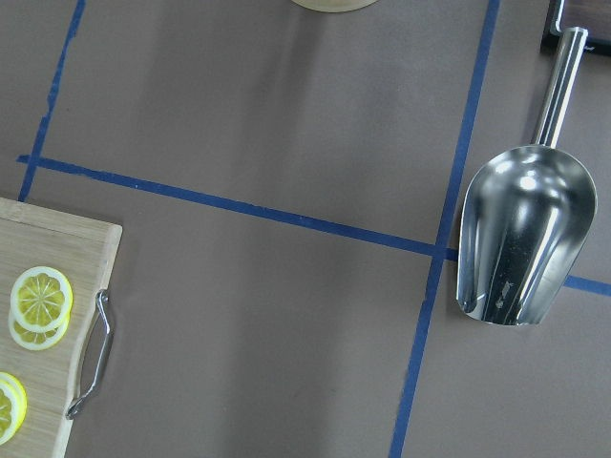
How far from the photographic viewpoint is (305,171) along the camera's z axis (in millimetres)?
407

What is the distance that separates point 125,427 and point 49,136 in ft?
0.952

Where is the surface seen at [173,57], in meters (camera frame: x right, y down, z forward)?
(-0.131, -0.167, 0.434)

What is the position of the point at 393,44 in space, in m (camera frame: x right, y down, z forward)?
(0.081, -0.171, 0.411)

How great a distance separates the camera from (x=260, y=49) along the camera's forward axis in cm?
42.5

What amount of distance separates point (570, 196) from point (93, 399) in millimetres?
444

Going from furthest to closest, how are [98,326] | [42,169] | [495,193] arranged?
[42,169]
[98,326]
[495,193]

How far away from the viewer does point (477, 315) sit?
367 mm

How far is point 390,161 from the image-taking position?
400mm

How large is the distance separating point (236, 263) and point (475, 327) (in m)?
0.217

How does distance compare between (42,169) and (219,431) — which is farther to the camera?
(42,169)

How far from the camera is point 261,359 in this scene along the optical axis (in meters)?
0.394

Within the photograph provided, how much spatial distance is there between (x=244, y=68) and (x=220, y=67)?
0.025 m

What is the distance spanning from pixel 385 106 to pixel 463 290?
0.585 feet

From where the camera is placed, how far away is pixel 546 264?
0.349 metres

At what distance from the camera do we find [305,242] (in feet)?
1.313

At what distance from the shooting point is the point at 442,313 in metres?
0.381

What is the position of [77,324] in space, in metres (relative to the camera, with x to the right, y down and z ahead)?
(-0.208, 0.088, 0.400)

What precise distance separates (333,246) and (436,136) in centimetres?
13.6

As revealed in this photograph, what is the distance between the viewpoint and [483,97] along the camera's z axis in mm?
397

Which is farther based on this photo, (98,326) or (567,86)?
(98,326)

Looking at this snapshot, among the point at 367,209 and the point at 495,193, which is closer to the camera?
the point at 495,193

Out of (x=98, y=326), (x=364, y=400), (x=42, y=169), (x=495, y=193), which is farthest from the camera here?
(x=42, y=169)
